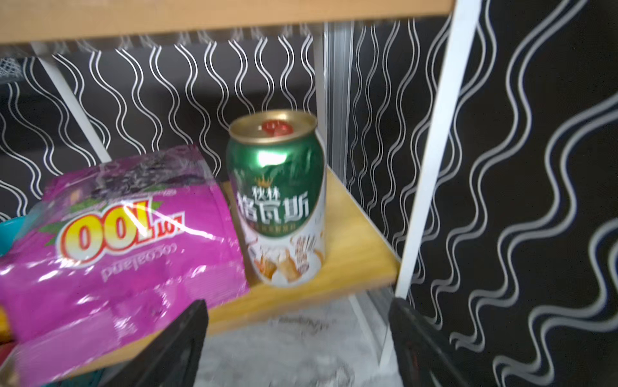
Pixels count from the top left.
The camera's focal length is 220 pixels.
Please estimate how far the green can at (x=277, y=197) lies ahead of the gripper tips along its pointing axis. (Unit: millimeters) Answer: Roughly 46 millimeters.
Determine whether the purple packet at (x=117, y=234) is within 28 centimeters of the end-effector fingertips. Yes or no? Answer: Yes.
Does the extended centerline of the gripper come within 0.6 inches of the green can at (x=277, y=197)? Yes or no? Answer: No.
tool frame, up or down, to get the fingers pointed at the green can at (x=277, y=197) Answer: Up.
